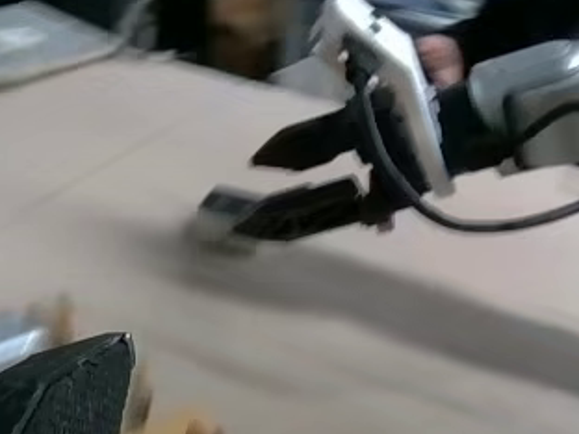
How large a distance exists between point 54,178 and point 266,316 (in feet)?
0.665

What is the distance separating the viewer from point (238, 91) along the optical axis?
0.753m

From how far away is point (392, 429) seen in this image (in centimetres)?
32.0

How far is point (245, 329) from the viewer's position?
37.6cm

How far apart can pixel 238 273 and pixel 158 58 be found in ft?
1.456

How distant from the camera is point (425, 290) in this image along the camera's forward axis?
0.438 metres

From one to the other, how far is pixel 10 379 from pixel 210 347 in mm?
283

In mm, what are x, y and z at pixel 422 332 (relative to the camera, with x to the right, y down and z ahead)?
(73, 64, 396)

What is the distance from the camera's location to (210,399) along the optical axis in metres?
0.321

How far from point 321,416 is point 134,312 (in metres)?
0.116

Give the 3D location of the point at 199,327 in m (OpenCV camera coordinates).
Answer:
(-0.046, 0.057, 0.372)

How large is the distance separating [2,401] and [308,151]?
0.339m

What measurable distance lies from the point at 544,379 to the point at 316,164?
0.169 meters

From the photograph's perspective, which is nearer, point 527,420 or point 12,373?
point 12,373

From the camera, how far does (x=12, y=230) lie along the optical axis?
43.6 cm

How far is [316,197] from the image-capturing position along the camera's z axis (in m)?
0.394

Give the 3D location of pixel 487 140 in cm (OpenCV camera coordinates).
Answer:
(10.0, -3.8, 37.4)

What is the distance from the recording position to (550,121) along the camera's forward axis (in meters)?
0.359

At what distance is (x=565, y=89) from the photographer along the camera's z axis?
0.353m
